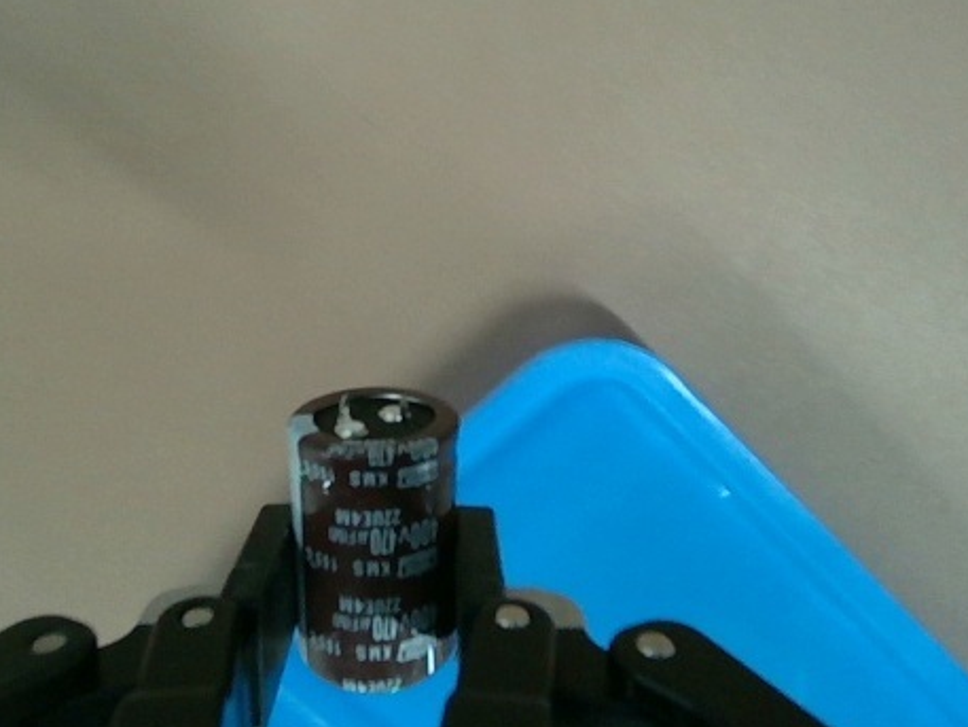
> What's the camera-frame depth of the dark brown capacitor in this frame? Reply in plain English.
Looks like 13.6 centimetres.
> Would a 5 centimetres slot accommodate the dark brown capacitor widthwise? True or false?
true
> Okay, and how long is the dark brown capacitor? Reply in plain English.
Around 5.2 centimetres long.
